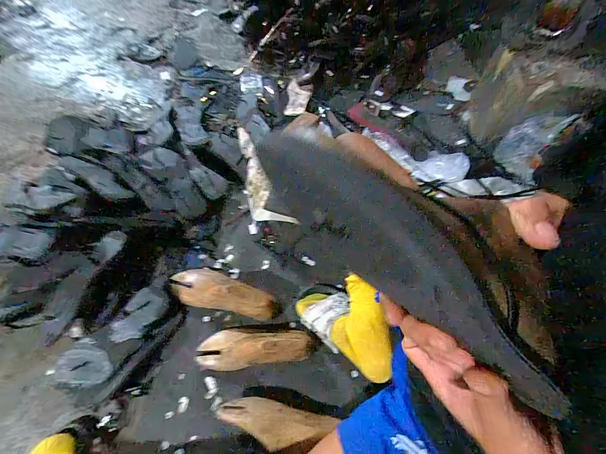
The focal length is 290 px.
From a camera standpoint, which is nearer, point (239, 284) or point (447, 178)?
point (239, 284)

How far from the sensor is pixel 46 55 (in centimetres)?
114.1

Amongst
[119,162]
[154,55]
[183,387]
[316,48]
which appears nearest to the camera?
[183,387]

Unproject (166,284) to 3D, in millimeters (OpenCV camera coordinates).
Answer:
(-300, 125, 627)

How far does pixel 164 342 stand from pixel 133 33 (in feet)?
4.390

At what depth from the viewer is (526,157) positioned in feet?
2.381

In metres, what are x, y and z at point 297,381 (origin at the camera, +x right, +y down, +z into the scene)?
(-0.011, 0.305, 0.565)

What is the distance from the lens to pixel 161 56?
3.639 ft

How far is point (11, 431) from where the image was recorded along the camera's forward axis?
536mm

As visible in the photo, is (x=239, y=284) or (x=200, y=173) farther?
(x=200, y=173)

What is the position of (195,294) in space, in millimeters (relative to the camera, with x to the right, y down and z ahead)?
(-228, 145, 610)

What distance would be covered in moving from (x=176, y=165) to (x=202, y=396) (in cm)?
53.9

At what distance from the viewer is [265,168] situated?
69.6cm

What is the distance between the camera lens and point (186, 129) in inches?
32.25

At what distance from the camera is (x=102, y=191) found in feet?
2.135

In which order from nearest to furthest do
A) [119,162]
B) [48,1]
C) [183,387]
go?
[183,387] → [119,162] → [48,1]

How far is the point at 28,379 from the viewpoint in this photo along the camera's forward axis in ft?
1.887

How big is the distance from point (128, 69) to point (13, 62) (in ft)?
1.537

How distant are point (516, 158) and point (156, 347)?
3.155 ft

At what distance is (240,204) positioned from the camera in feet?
2.523

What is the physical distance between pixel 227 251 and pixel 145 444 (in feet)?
1.298

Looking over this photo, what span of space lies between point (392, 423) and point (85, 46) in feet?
5.109

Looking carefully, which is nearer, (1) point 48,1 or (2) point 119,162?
(2) point 119,162
